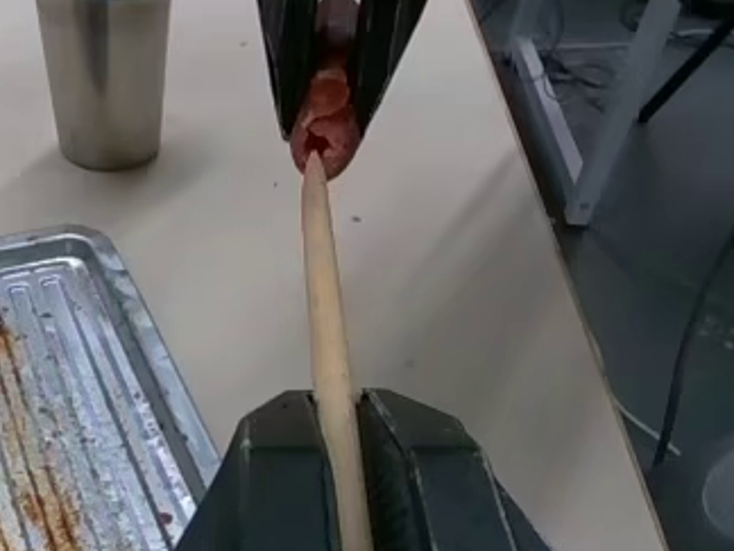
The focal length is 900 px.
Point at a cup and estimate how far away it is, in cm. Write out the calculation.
Position in the image: (107, 48)
Opposite edges: (46, 53), (166, 53)
Span in pixels = 166 - 46 = 120 px
True span ~ 5.2 cm
Distance from the camera = focal length * true span / span in pixels = 900 * 5.2 / 120 = 39.0 cm
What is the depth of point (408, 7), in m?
0.206
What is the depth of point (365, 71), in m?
0.197
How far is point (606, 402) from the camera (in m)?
0.335
